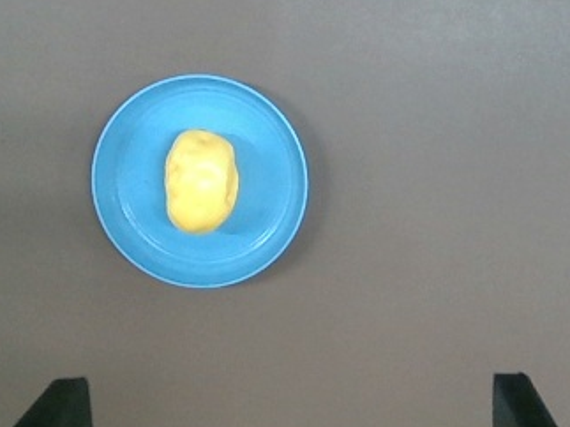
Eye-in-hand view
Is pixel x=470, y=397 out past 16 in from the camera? Yes
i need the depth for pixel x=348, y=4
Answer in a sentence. The estimated depth of pixel x=348, y=4 from the camera is 23.9 in.
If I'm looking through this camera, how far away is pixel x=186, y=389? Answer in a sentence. The distance between the lens and pixel x=186, y=389 is 27.7 in.
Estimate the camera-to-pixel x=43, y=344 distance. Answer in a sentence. The distance from the camera to pixel x=43, y=344 is 27.8 in.
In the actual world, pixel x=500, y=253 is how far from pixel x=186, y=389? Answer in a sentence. Taking depth into account, pixel x=500, y=253 and pixel x=186, y=389 are 13.2 in apart.
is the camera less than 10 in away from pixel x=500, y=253 No
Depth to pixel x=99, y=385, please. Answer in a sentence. Pixel x=99, y=385 is at a depth of 28.0 in.
